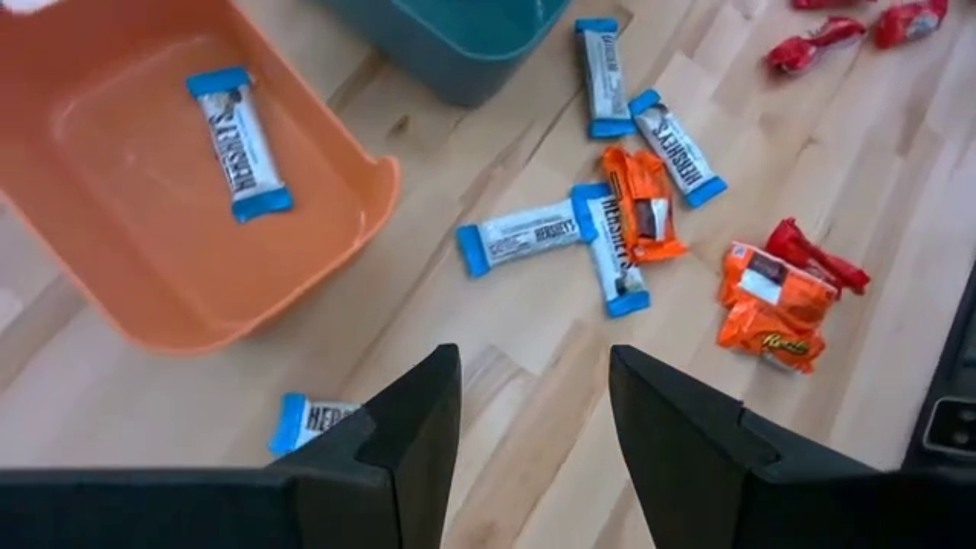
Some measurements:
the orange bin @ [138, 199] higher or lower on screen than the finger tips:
higher
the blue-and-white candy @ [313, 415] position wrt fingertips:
left 11 centimetres, down 11 centimetres, forward 14 centimetres
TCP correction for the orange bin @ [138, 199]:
left 22 centimetres, up 0 centimetres
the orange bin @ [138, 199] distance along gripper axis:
19 centimetres
